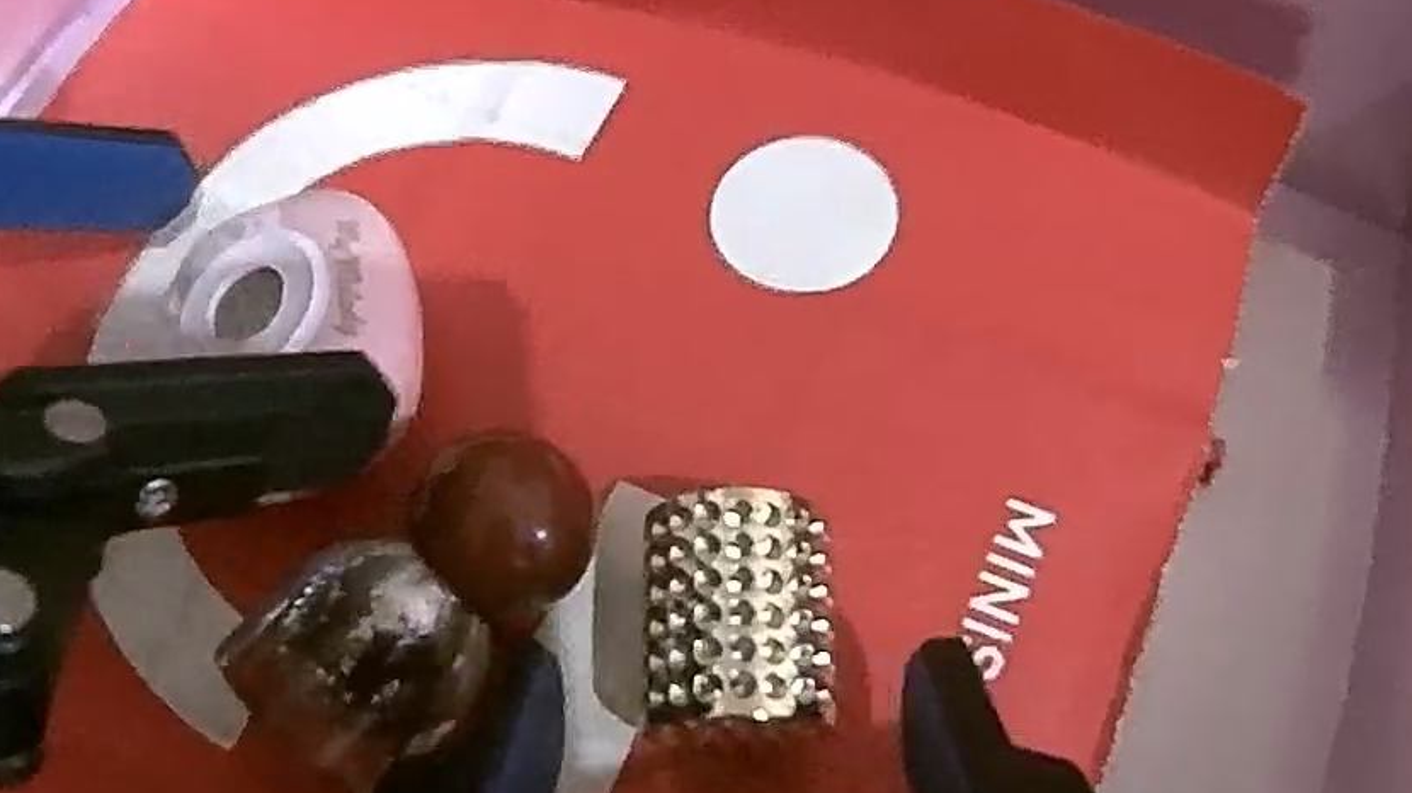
is the brown ball cap seen at x=497, y=521 more than 40 mm across
Return a boolean.
false
I'm trying to figure out the layout here. Is the brown ball cap seen at x=497, y=521 on the left or the right of the studded gold perfume bottle in the photo?
left
